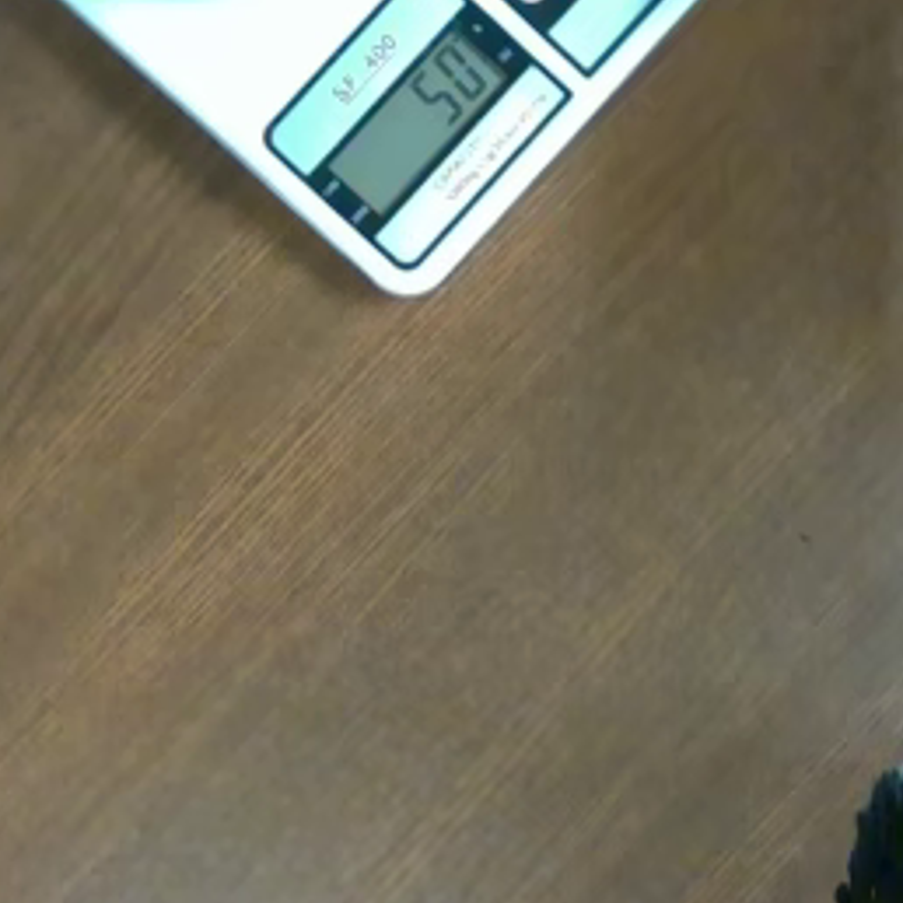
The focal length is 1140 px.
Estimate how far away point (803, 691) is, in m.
0.32
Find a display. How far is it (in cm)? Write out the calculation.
Pixel: (449, 89)
Edges: (354, 190), (481, 54)
Apparent size = √((481 − 354)² + (190 − 54)²) = 186 px
Physical size ≈ 5.1 cm
Depth = focal length × physical size / apparent size = 1140 × 5.1 / 186 = 31.3 cm
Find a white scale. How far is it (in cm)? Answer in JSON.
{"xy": [393, 36], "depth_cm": 30.9}
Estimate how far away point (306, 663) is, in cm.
32.1
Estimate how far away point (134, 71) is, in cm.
33.3
